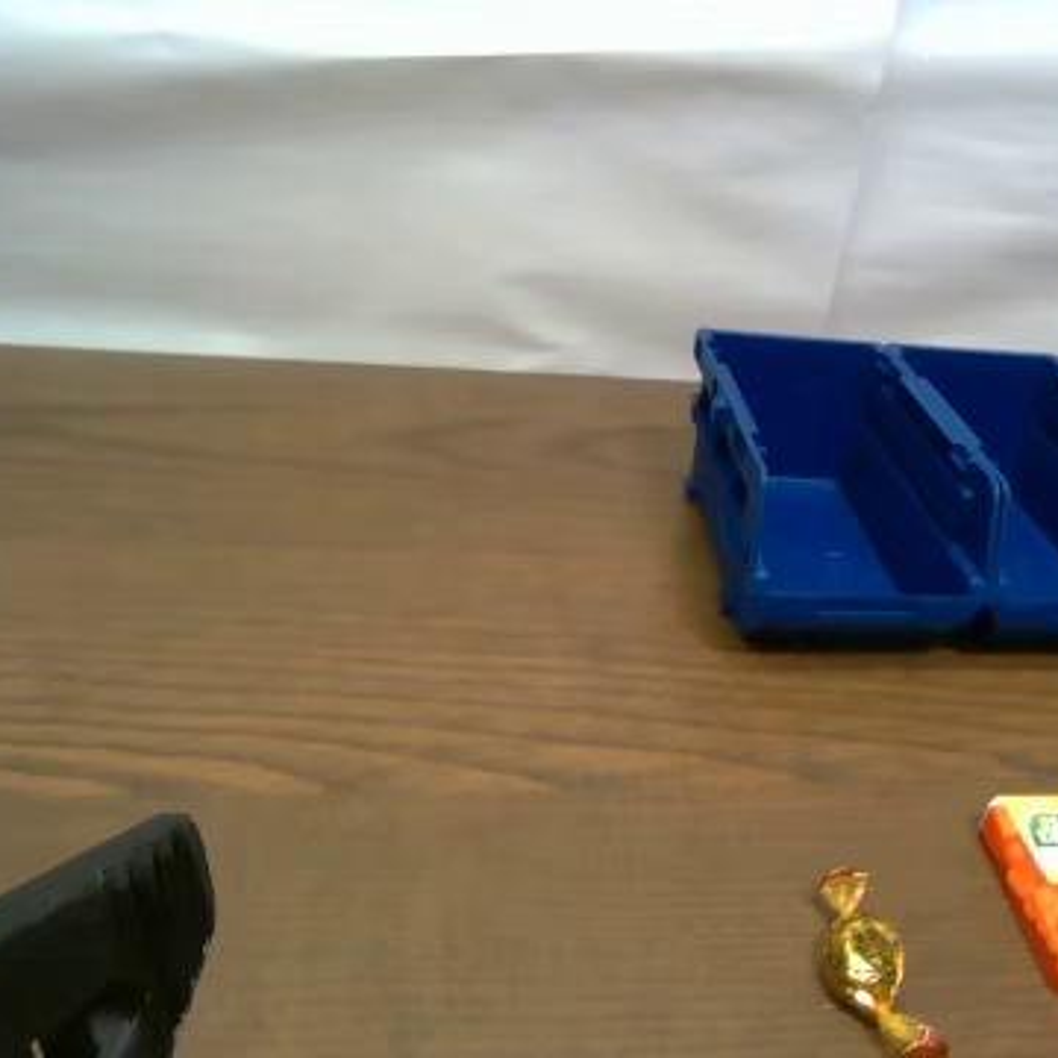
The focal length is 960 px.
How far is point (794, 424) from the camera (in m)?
0.506
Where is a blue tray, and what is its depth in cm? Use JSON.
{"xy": [947, 489], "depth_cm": 39.9}
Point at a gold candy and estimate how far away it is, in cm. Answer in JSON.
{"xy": [862, 953], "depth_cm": 27.1}
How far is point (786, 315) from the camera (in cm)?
60.1
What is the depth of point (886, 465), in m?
0.458
